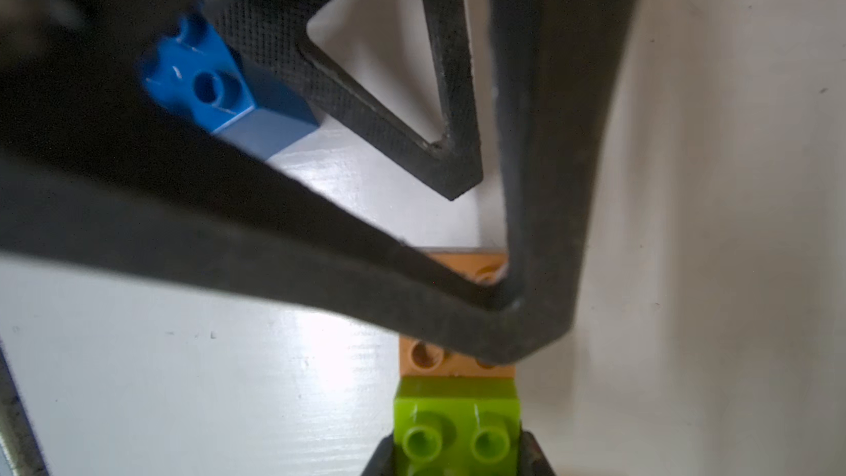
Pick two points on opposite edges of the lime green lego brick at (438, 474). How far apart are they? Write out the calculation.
Physical size ≈ 2.9 cm
Endpoints: (396, 474), (516, 474)
Size in the image = 516 − 396 = 120 px
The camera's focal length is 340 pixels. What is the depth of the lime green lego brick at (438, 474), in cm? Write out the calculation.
Depth = focal length × physical size / size in the image = 340 × 2.9 / 120 = 8.2 cm
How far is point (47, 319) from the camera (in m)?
0.14
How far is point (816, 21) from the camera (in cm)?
11.6
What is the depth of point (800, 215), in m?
0.13
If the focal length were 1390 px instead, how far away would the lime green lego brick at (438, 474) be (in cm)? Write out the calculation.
Depth = focal length × physical size / size in the image = 1390 × 2.9 / 120 = 33.6 cm
